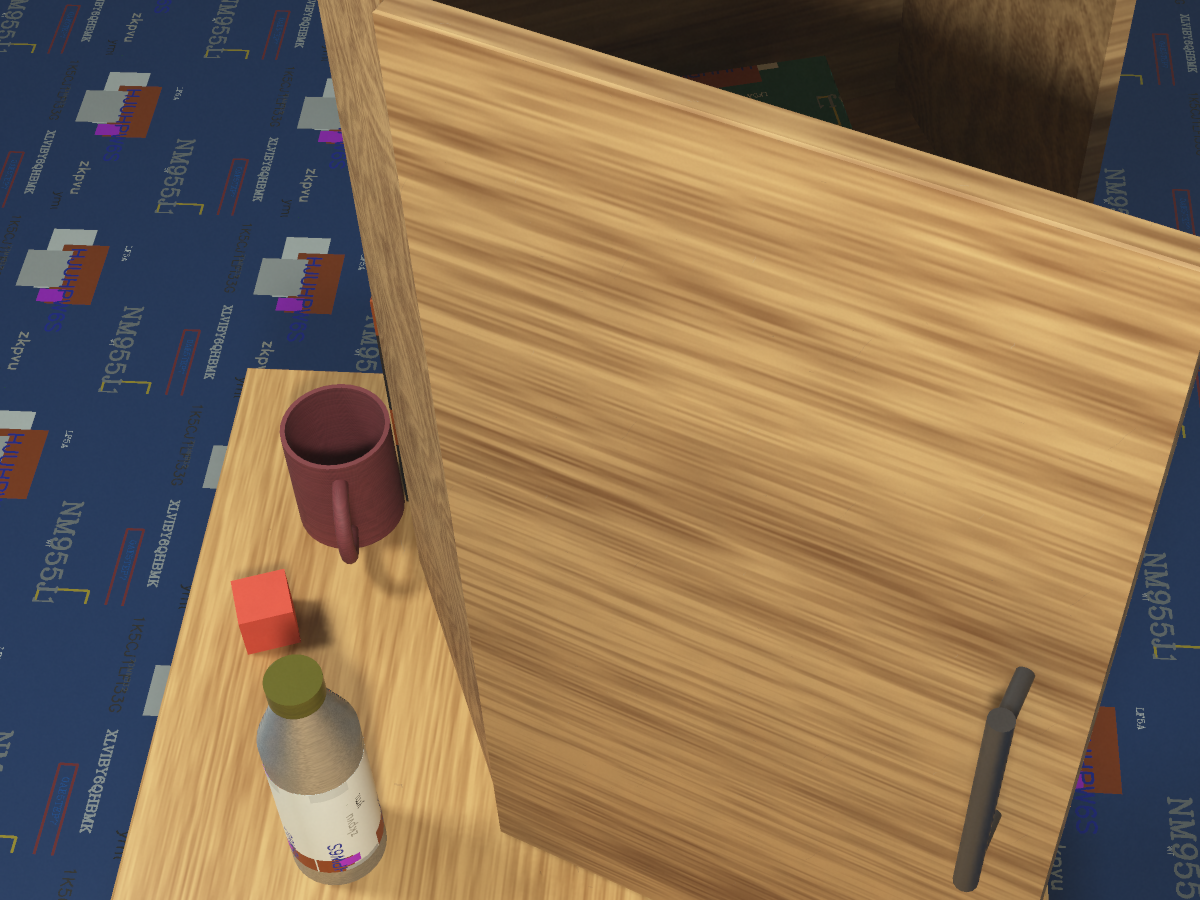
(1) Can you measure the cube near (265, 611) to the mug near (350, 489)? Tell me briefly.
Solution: approx 9 cm
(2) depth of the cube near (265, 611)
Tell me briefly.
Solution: Around 120 cm.
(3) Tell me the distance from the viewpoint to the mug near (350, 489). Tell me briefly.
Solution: Roughly 122 cm from the viewpoint.
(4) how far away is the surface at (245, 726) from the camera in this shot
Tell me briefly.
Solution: It's about 119 cm away.
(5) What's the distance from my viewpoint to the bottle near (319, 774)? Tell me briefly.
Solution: The depth is 103 cm.
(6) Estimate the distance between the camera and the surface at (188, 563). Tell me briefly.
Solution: Somewhere near 213 cm.
